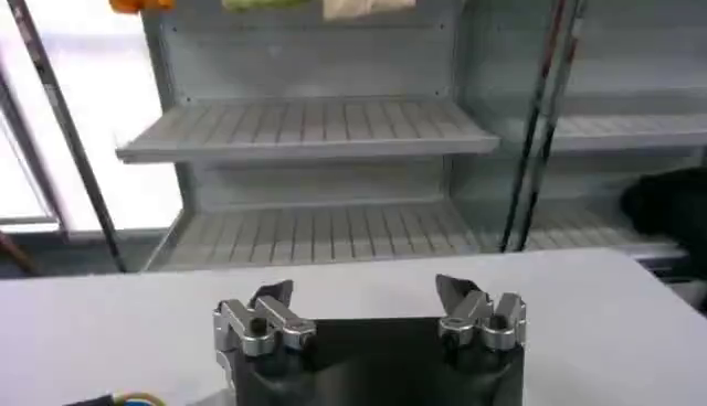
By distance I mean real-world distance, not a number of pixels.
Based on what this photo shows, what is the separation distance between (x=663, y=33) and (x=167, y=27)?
5.019 feet

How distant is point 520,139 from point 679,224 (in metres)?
0.632

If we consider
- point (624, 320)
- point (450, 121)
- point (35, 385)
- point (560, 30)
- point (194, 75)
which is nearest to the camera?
point (35, 385)

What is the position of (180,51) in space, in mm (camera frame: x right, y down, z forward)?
(-526, -471, 1077)

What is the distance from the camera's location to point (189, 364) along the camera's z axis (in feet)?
0.894

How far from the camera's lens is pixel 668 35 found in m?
1.162

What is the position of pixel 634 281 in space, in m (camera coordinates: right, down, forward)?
(0.269, 0.070, 0.352)

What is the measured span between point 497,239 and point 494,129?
0.944ft

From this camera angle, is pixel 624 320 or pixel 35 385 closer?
pixel 35 385

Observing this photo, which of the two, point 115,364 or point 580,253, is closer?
point 115,364

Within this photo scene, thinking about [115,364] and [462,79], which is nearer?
[115,364]

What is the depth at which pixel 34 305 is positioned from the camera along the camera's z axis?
32.5 centimetres

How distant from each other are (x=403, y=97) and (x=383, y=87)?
7.1 centimetres

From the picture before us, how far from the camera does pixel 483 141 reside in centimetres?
89.4

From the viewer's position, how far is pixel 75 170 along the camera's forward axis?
1.500 metres

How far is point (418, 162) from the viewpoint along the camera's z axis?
126.5cm

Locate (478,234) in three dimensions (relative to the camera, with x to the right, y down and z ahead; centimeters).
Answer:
(35.6, 7.2, 107.4)

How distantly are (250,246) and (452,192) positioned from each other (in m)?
0.706

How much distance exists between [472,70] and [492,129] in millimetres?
244

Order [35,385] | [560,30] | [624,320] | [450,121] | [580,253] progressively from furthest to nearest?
1. [450,121]
2. [560,30]
3. [580,253]
4. [624,320]
5. [35,385]

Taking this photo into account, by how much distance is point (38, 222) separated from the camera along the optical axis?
63.20 inches

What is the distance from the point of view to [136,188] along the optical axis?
152.5 centimetres

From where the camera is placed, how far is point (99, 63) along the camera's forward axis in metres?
1.288
